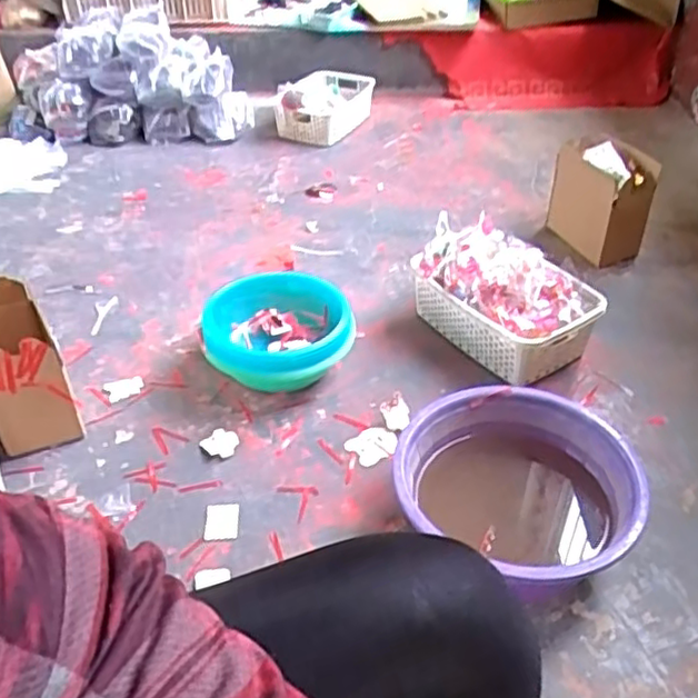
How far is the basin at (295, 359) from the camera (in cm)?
112.6
